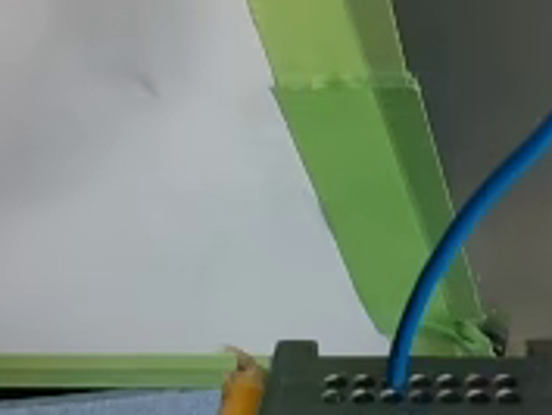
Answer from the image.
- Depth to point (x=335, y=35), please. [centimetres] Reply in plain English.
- Relative to the camera, point (x=335, y=35) sits at a depth of 25.8 centimeters.
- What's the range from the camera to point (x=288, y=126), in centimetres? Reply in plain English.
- Measured from the camera, point (x=288, y=126) is 28.7 centimeters away.
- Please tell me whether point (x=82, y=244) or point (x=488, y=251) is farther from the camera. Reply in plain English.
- For point (x=82, y=244) versus point (x=488, y=251), the deeper object is point (x=82, y=244).
